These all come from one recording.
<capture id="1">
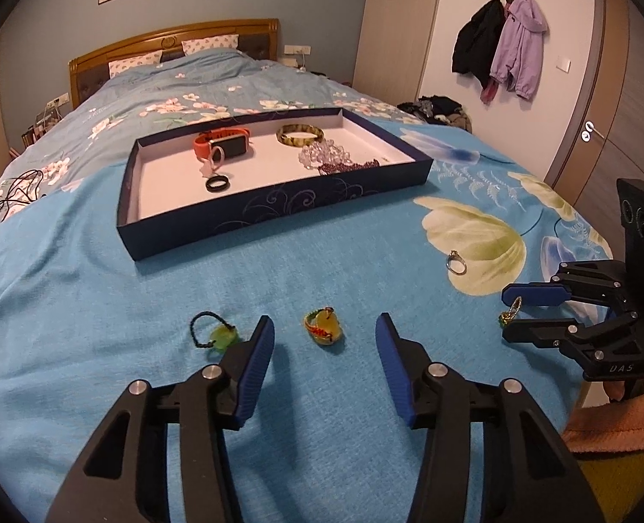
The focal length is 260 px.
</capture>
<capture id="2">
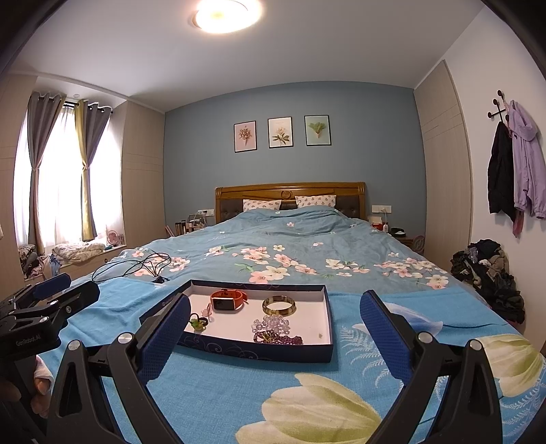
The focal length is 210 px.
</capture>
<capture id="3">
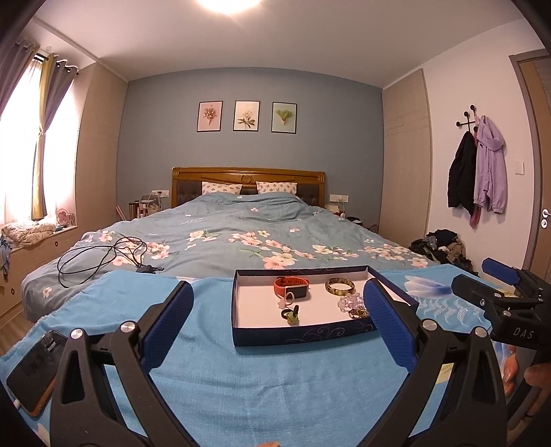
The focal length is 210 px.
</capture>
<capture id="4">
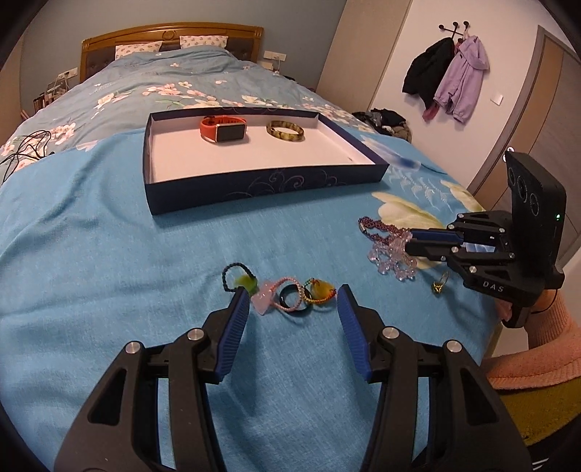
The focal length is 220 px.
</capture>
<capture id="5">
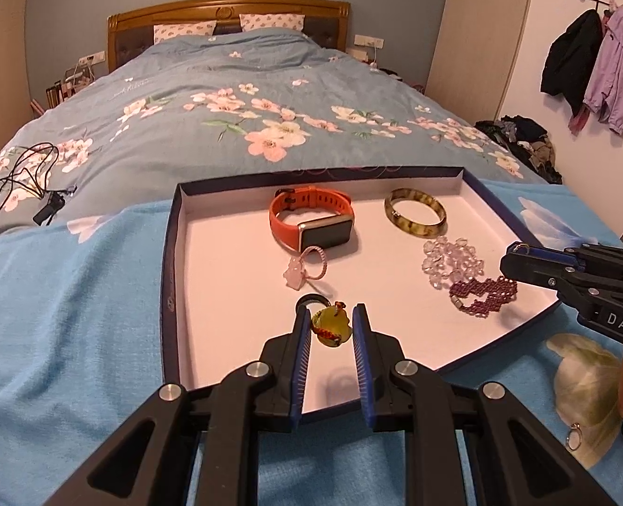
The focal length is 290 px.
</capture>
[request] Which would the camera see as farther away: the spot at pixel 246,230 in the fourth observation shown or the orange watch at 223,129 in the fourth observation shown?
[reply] orange watch at 223,129 in the fourth observation shown
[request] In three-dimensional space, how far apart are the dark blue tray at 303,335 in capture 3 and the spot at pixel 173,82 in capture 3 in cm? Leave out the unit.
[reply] 305.2
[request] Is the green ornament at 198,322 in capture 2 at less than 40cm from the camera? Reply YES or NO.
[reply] YES
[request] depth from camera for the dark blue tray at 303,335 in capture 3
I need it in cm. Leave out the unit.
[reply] 24.7
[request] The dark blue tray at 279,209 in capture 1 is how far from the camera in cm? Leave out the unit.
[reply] 19.8
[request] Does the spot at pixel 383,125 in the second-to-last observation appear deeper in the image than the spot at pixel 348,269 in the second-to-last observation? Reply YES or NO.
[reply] YES
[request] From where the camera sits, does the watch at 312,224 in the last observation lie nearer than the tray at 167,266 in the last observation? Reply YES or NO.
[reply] NO
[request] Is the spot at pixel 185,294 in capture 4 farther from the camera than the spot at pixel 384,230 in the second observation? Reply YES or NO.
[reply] NO
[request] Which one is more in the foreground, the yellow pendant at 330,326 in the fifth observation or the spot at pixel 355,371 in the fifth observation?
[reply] yellow pendant at 330,326 in the fifth observation
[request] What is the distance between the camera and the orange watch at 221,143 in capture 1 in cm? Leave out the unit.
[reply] 24.2
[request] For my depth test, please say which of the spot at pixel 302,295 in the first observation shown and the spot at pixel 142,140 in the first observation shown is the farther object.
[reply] spot at pixel 142,140 in the first observation shown
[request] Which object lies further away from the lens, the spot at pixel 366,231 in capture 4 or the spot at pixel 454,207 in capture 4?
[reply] spot at pixel 454,207 in capture 4
